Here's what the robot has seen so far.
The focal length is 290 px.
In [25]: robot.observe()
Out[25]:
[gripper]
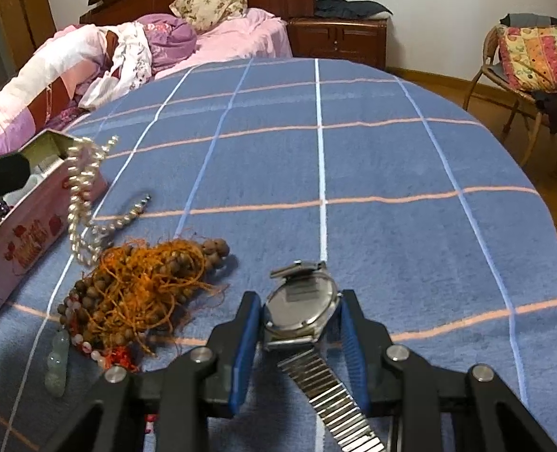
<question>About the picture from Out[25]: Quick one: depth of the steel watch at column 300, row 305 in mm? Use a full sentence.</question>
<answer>The estimated depth of the steel watch at column 300, row 305 from the camera is 109 mm.</answer>
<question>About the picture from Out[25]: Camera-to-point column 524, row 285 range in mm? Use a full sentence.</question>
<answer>By my estimate, point column 524, row 285 is 107 mm from the camera.</answer>
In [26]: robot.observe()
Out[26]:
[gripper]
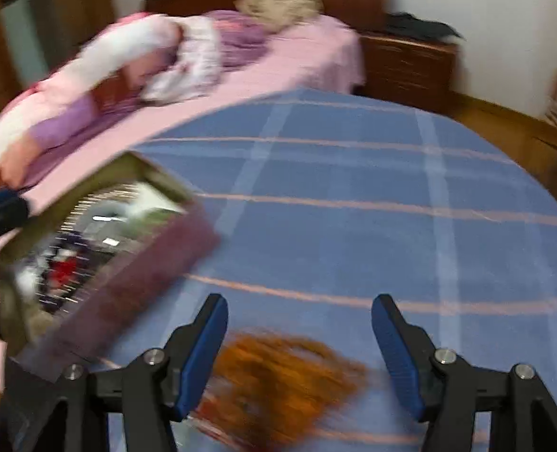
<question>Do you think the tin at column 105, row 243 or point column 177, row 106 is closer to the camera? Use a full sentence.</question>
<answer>Depth-wise, of the tin at column 105, row 243 and point column 177, row 106, the nearer is the tin at column 105, row 243.</answer>
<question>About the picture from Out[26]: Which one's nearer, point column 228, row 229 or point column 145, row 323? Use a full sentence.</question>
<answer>In the depth comparison of point column 228, row 229 and point column 145, row 323, the closer one is point column 145, row 323.</answer>
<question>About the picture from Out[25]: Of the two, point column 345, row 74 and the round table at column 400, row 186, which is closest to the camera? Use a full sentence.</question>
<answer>From the camera's viewpoint, the closer of point column 345, row 74 and the round table at column 400, row 186 is the round table at column 400, row 186.</answer>
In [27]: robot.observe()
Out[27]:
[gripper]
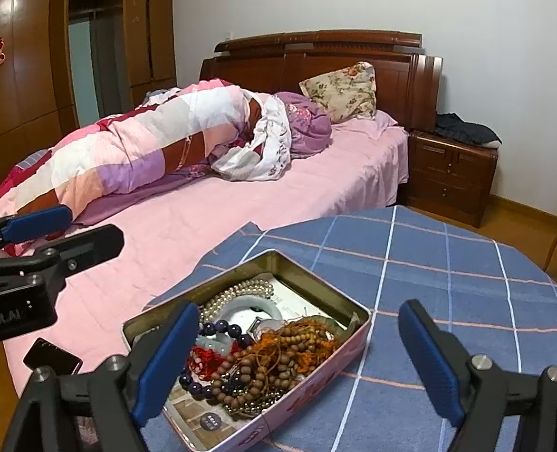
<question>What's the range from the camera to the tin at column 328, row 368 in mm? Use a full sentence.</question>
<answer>The distance from the camera to the tin at column 328, row 368 is 220 mm.</answer>
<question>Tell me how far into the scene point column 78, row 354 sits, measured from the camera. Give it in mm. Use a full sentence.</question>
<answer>In this image, the depth of point column 78, row 354 is roughly 400 mm.</answer>
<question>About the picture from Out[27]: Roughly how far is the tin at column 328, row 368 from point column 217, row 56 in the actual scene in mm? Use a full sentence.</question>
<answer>Between the tin at column 328, row 368 and point column 217, row 56, the distance is 2659 mm.</answer>
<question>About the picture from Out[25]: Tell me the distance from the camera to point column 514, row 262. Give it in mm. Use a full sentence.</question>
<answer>Looking through the camera, point column 514, row 262 is about 118 mm away.</answer>
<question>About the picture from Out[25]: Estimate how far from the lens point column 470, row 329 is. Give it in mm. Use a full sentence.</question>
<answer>The camera depth at point column 470, row 329 is 103 mm.</answer>
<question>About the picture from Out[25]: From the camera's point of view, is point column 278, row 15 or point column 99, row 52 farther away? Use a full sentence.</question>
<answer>Comparing point column 278, row 15 and point column 99, row 52, the more distant object is point column 278, row 15.</answer>
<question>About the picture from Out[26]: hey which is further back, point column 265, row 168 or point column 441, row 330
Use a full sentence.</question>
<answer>Of point column 265, row 168 and point column 441, row 330, the camera is farther from point column 265, row 168.</answer>
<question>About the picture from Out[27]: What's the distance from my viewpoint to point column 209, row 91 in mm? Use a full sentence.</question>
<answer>Point column 209, row 91 is at a depth of 938 mm.</answer>
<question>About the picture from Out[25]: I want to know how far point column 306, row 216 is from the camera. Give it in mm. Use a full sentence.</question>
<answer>The distance from the camera to point column 306, row 216 is 172 mm.</answer>
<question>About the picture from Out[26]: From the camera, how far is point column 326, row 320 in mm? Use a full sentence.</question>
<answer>Measured from the camera, point column 326, row 320 is 180 mm away.</answer>
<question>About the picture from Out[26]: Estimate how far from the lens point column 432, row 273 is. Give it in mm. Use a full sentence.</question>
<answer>Point column 432, row 273 appears at a camera distance of 186 mm.</answer>
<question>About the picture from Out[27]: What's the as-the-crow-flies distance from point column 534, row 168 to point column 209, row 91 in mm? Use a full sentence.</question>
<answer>As the crow flies, point column 534, row 168 to point column 209, row 91 is 1972 mm.</answer>
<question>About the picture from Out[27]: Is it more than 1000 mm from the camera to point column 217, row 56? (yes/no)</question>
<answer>yes</answer>
